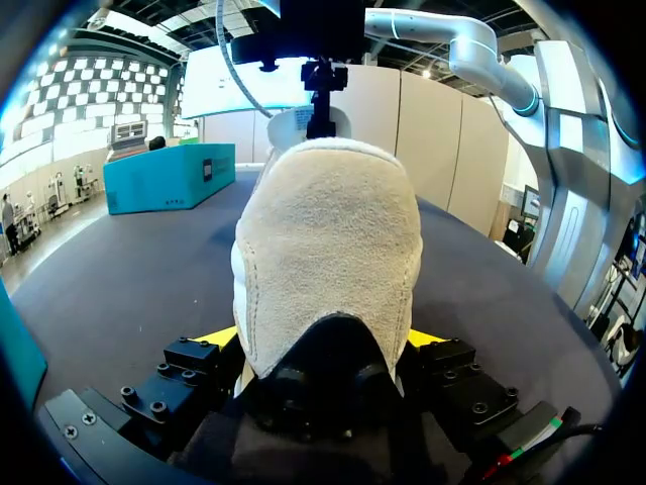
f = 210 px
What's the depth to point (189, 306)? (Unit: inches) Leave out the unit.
6.0
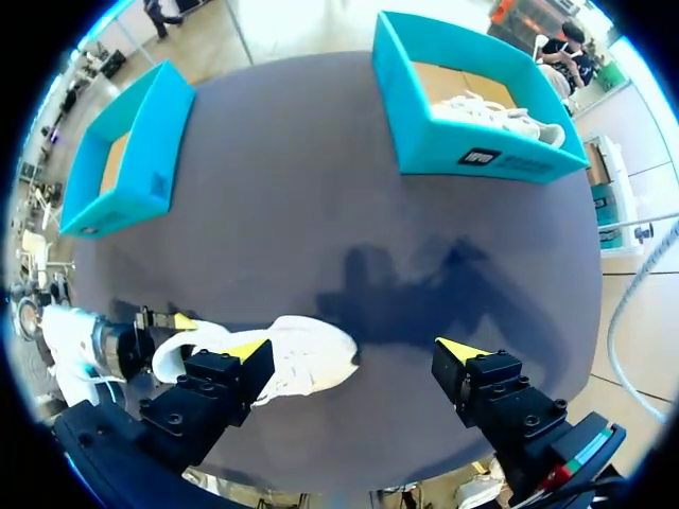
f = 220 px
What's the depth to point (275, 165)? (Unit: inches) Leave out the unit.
12.2
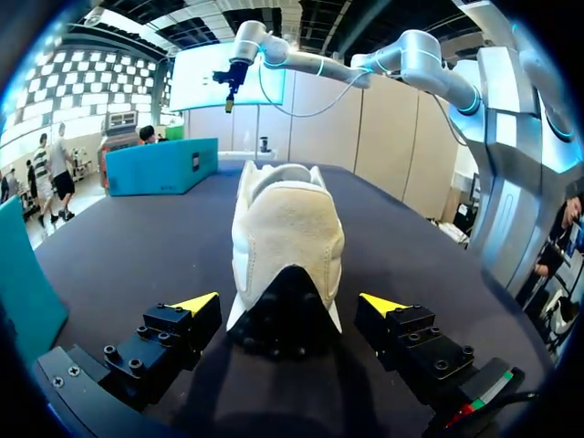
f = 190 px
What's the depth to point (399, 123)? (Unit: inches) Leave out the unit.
74.9
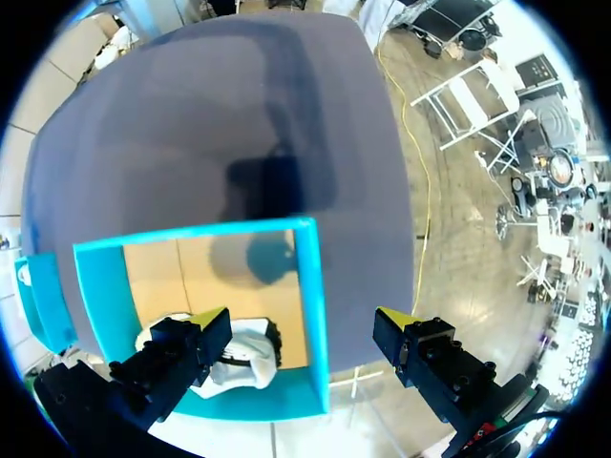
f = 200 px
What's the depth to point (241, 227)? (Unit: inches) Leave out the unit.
7.5
